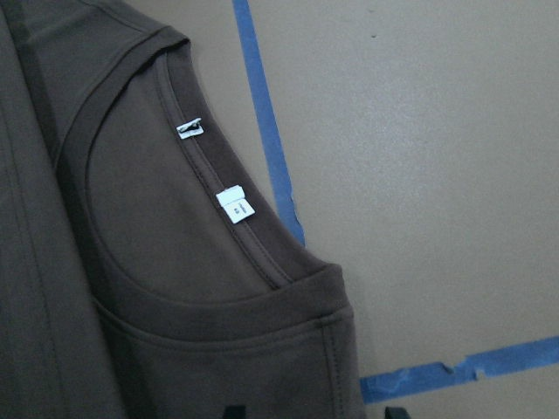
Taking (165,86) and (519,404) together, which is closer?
(519,404)

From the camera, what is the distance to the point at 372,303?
0.18m

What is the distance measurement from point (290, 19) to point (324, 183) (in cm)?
11.9

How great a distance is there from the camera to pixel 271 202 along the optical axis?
0.21m

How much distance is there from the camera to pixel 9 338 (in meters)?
0.19

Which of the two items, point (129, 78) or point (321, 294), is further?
point (129, 78)

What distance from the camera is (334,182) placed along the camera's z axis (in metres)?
0.21

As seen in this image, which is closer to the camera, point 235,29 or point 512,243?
point 512,243

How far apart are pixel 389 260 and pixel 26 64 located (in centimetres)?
25.7

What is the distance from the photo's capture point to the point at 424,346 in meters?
0.17

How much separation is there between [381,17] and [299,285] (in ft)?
0.57

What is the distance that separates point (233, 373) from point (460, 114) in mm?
174

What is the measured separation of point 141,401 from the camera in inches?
6.81

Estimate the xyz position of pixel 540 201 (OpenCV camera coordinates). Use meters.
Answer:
(0.124, -0.003, 0.193)

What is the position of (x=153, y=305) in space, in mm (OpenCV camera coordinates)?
(-59, 45, 189)

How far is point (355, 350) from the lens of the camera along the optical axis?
0.567 feet

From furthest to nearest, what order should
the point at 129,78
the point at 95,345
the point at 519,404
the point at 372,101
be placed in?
1. the point at 129,78
2. the point at 372,101
3. the point at 95,345
4. the point at 519,404

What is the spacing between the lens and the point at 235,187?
0.687 feet

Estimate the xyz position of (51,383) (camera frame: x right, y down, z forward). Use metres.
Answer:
(-0.101, 0.077, 0.177)

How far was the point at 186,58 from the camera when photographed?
0.25 meters

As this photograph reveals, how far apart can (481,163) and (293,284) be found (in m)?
0.11

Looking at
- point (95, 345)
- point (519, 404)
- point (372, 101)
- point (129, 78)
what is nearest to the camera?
point (519, 404)

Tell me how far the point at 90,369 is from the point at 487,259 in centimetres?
18.4
